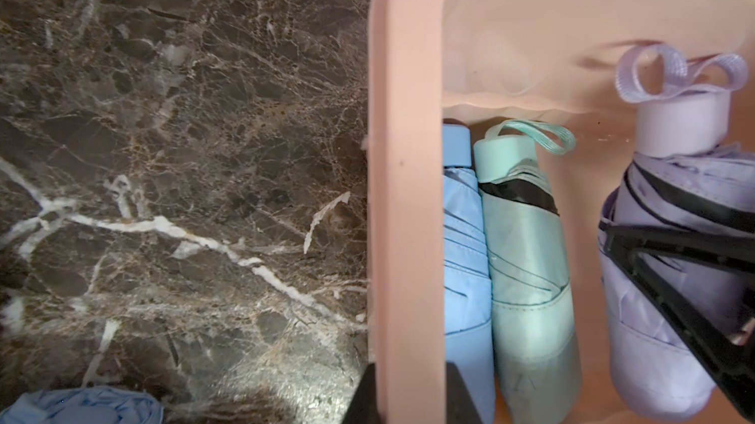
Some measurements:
Only counting the approach direction, the blue umbrella @ x=462, y=254 is forward of the fingertip plane by 7.6 centimeters.
The gripper's remaining advance to be level with the mint umbrella @ x=525, y=264 is 7.7 centimeters.
For the fingertips to be even with the lilac umbrella @ x=640, y=360, the arm must advance 4.1 centimeters.
Lining my fingers up with the mint umbrella @ x=525, y=264 takes a sideways move of 5.8 centimeters right.
Relative to the jaws, the side-to-side position of the lilac umbrella @ x=640, y=360 is 10.3 centimeters right.
